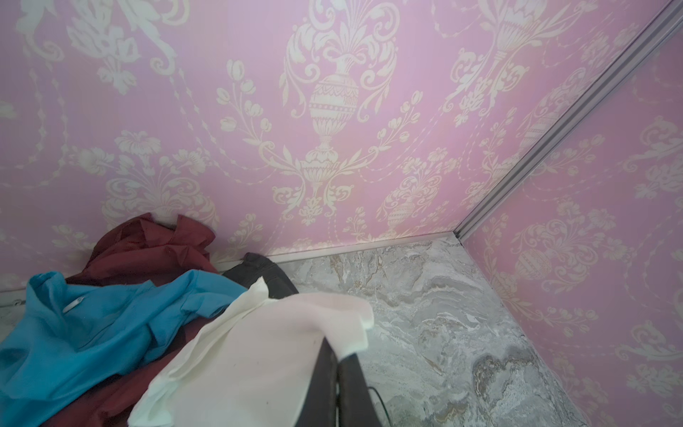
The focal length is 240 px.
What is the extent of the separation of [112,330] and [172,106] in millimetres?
270

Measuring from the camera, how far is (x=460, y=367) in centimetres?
56.0

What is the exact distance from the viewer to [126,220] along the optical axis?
425 millimetres

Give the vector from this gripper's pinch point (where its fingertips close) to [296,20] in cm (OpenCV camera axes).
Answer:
(-5.1, -26.8, 20.0)

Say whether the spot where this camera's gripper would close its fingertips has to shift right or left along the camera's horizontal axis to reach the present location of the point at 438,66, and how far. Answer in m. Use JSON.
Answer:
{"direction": "right", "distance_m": 0.164}

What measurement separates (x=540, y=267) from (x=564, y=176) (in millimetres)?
241

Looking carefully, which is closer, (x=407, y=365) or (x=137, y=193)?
(x=137, y=193)

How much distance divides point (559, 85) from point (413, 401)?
0.695m

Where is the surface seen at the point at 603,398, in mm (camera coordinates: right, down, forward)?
(633, 422, 571)

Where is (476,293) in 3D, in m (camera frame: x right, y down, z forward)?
(0.409, 0.233, 0.710)

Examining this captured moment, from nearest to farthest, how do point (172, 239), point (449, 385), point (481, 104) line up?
point (172, 239)
point (481, 104)
point (449, 385)

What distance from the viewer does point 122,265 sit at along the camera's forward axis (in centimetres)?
38.8

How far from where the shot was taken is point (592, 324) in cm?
58.2

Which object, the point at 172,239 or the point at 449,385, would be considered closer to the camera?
the point at 172,239

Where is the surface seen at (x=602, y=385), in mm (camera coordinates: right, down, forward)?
(631, 395, 573)

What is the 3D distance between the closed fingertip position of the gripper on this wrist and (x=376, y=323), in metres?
0.531

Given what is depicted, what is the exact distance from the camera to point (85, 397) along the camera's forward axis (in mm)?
256

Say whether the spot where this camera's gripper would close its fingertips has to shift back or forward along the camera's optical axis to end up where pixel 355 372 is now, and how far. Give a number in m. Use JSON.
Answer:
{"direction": "back", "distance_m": 0.022}

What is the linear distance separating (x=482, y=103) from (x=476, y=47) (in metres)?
0.122

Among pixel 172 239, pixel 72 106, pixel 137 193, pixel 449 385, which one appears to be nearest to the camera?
pixel 72 106

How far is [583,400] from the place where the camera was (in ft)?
1.985

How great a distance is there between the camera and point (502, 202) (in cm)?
75.9

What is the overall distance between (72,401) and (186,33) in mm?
392

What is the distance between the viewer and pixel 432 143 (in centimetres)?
52.1

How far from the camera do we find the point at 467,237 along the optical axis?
2.896ft

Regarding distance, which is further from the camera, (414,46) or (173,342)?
(414,46)

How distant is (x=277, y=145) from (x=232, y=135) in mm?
70
